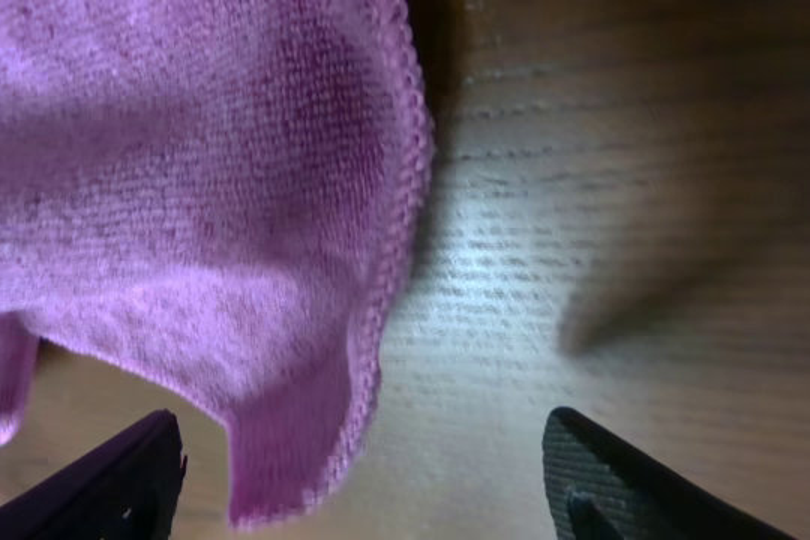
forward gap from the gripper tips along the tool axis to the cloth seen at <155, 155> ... 2 cm
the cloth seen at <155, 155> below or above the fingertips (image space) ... above
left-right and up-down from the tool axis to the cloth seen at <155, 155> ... 4 cm left / 5 cm up
